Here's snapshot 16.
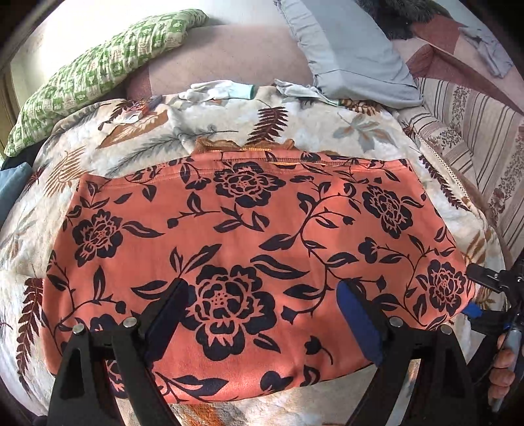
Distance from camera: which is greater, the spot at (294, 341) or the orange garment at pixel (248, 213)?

the orange garment at pixel (248, 213)

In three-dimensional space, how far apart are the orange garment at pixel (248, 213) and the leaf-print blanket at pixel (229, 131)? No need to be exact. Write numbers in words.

twenty-one centimetres

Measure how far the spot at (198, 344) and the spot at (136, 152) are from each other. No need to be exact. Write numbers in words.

thirty-one centimetres

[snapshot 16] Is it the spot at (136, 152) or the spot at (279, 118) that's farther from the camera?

the spot at (279, 118)

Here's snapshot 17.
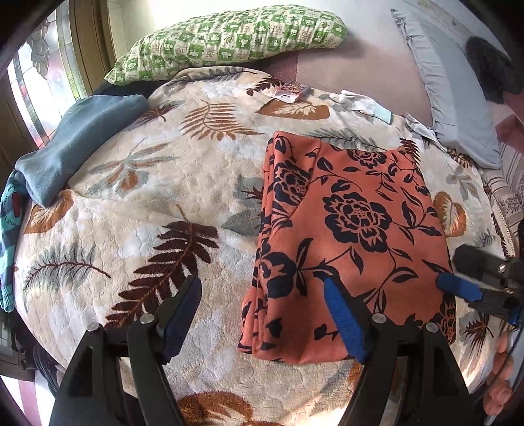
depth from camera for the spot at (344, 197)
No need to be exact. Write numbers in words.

nineteen centimetres

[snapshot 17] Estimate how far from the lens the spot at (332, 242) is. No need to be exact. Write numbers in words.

sixteen centimetres

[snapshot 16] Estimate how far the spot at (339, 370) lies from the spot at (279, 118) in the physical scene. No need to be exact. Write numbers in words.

forty centimetres

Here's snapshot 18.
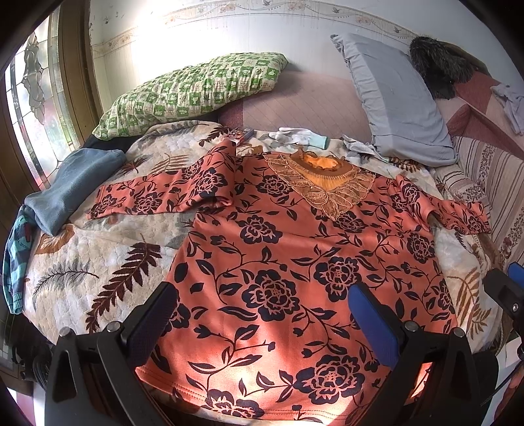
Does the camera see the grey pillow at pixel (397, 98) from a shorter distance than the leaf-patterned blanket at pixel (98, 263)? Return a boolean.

false

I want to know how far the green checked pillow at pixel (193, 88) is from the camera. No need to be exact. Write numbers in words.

forty-nine centimetres

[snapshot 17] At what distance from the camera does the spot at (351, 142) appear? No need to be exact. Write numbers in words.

thirty-three centimetres

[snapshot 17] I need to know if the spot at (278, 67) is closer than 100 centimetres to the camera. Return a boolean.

true

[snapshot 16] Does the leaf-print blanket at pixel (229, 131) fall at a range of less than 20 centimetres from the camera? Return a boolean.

false

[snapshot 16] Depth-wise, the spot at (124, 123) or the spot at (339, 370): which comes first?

the spot at (339, 370)

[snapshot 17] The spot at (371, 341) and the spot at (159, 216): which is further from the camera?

the spot at (159, 216)

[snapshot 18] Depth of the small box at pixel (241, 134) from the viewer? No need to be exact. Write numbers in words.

fifty-seven centimetres

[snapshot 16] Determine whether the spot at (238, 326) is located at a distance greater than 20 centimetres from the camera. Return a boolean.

false

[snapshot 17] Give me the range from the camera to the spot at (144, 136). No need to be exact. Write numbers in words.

thirty-one centimetres

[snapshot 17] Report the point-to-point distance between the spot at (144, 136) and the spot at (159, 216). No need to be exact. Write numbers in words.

twenty-two centimetres

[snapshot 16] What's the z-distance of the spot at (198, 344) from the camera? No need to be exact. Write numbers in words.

eleven centimetres

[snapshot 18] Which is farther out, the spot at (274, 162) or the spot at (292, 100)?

the spot at (292, 100)

